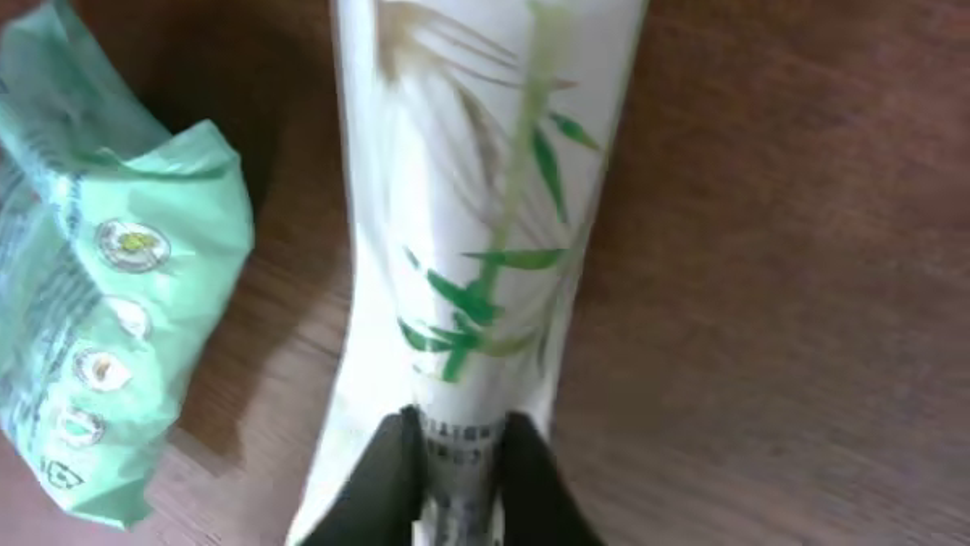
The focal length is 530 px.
Which side of the frame, right or left, holds the packet at pixel (91, 289)?
left
To push the tube toward the packet at pixel (91, 289), which side of the tube does my hand go on, right or left, from the camera's view?
right
Printing this photo line by line beginning at the top, would the tube start printing earlier than the packet at pixel (91, 289)?
yes
Suppose the lens is sharp at the distance of the packet at pixel (91, 289). Is the tube blurry from being in front of the focus or behind the focus?
in front of the focus
